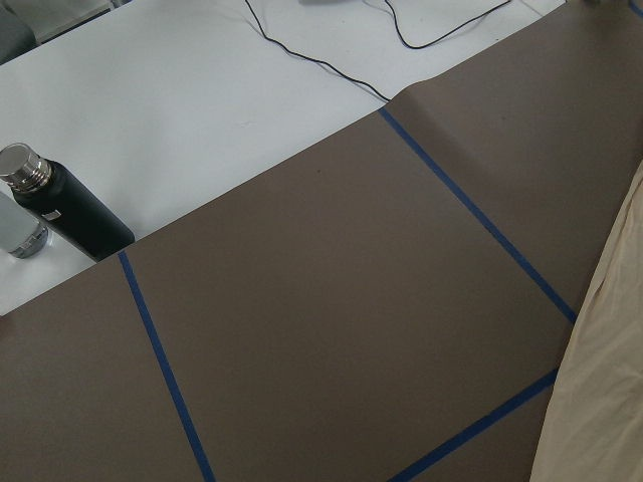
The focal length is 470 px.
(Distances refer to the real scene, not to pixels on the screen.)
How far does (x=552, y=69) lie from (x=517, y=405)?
0.458 m

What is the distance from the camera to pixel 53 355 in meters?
0.549

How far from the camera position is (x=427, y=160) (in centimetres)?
60.3

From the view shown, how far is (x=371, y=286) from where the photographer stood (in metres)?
0.533

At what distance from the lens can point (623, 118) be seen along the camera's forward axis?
590 mm

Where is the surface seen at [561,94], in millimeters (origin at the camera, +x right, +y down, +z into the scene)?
(318, -199, 621)

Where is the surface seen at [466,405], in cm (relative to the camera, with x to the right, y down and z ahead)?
(14.3, 15.9, 46.1)

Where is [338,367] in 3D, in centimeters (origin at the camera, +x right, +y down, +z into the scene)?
(1.7, 13.1, 49.7)

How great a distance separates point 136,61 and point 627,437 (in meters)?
0.992

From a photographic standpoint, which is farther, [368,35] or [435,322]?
[368,35]

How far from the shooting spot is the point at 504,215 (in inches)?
21.68

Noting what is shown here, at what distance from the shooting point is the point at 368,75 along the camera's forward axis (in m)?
0.831

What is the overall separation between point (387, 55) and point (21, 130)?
706mm

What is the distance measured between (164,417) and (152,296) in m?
0.145

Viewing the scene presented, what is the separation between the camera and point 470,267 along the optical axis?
0.527 metres

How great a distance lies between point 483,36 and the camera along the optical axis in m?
0.838

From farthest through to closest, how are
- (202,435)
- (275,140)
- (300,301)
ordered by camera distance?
(275,140), (300,301), (202,435)

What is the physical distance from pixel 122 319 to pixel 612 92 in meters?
0.686

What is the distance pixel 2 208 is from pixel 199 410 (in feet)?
1.456

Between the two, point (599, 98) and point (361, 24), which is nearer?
point (599, 98)

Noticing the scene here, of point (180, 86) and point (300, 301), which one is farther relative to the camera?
point (180, 86)

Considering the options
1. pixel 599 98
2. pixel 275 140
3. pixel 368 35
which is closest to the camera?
pixel 599 98

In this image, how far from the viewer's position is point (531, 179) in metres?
0.568
